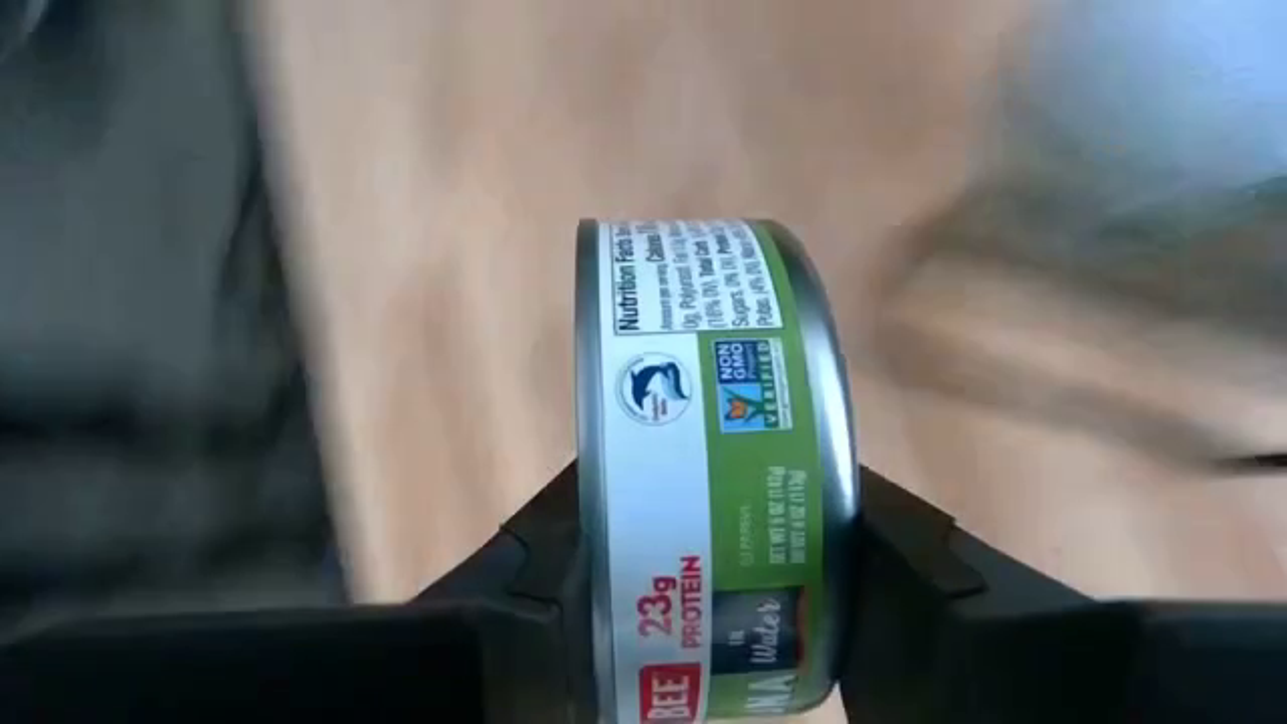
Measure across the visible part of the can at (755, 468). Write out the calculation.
Real size ≈ 3.3 cm
Edge pixels: (578, 471), (855, 467)
Size in pixels = sqrt((855 - 578)^2 + (471 - 467)^2) = 277 px
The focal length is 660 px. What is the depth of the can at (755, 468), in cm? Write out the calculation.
Depth = focal length * real size / size in pixels = 660 * 3.3 / 277 = 7.9 cm
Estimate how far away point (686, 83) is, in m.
0.407
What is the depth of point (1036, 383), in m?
0.348
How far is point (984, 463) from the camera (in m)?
0.346
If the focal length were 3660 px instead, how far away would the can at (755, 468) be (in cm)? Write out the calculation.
Depth = focal length * real size / size in pixels = 3660 * 3.3 / 277 = 43.6 cm
